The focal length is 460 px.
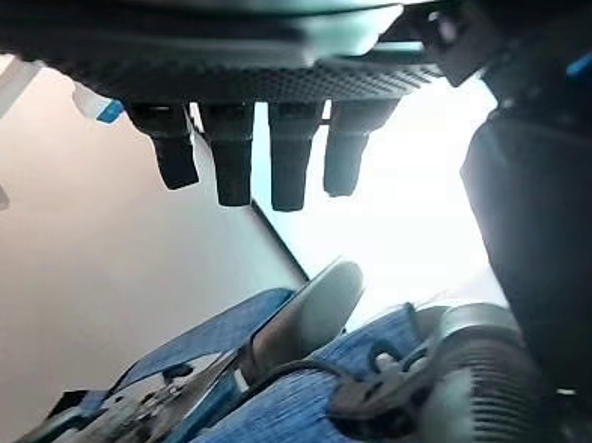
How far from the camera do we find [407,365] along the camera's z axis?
114 mm

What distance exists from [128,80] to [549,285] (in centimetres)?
7.2

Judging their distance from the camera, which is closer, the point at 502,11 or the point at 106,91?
the point at 502,11

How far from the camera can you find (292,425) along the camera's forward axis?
7.26 inches

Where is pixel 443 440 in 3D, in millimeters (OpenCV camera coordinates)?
(24, 35, 73)

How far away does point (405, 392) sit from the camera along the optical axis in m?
0.10

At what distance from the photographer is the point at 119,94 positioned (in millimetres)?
87

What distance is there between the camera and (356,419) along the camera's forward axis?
0.11 m

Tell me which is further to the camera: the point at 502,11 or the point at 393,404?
the point at 393,404

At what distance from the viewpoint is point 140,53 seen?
6.4 cm

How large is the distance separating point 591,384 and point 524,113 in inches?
1.69

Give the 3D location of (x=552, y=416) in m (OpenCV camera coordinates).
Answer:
(0.042, 0.032, 0.076)

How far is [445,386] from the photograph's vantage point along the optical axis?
88mm

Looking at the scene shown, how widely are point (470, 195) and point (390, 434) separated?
2.67 inches

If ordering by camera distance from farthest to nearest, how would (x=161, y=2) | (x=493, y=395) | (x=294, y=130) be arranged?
(x=294, y=130)
(x=493, y=395)
(x=161, y=2)

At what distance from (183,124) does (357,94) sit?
7.2 cm

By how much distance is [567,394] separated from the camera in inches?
3.11

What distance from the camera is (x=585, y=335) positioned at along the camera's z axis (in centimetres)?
6.6

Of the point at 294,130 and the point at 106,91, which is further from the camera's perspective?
the point at 294,130

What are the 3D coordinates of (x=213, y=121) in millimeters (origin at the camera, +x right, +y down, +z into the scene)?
(-23, -27, 127)

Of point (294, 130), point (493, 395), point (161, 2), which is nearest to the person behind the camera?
point (161, 2)
